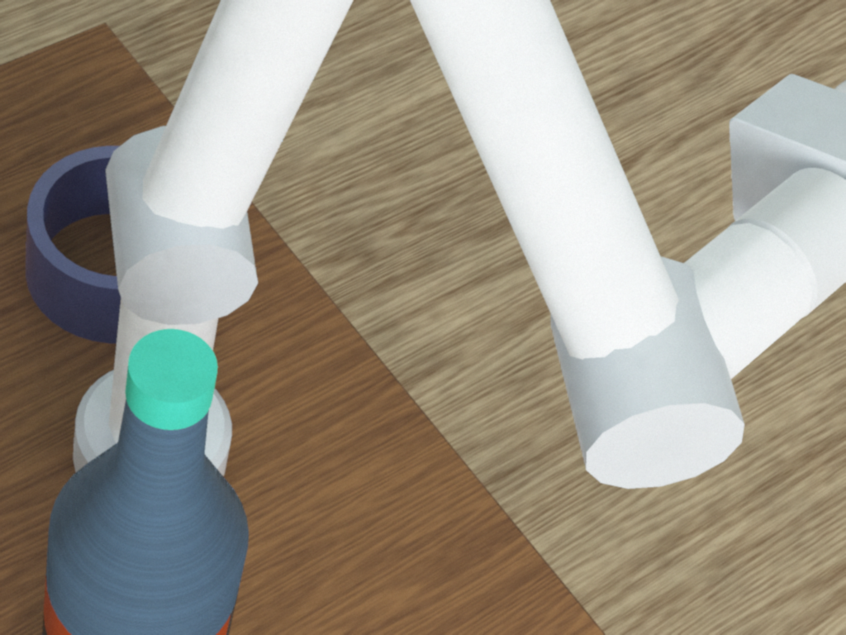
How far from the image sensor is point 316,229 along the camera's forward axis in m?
2.147

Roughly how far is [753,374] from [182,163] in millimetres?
1413

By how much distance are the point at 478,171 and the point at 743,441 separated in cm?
41.8

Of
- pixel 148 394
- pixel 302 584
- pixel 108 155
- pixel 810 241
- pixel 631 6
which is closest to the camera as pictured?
pixel 148 394

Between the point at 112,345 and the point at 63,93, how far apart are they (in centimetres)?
17.0

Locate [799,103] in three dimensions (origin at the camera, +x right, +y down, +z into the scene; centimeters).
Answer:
(14.9, -8.4, 80.5)

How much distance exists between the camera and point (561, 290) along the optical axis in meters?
0.709

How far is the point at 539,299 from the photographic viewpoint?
214.6 cm

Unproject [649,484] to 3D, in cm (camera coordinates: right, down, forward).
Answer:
(8.2, 6.1, 73.9)

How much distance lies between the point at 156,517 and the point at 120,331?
193 mm

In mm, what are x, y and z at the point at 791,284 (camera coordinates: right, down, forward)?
(135, -12, 746)

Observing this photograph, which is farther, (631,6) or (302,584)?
(631,6)

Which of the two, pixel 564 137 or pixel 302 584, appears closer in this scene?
pixel 564 137

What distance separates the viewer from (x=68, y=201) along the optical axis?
3.500 ft

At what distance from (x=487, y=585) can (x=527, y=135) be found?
0.371 m

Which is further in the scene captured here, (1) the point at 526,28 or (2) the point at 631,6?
(2) the point at 631,6

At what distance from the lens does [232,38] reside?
750 mm

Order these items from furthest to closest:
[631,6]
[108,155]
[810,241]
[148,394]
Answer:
[631,6], [108,155], [810,241], [148,394]

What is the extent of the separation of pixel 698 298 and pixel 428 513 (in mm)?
326

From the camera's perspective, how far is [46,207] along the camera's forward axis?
3.419 ft

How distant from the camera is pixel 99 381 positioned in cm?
99.3

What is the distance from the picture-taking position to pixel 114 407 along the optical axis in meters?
0.957

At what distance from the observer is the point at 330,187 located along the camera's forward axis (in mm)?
2183
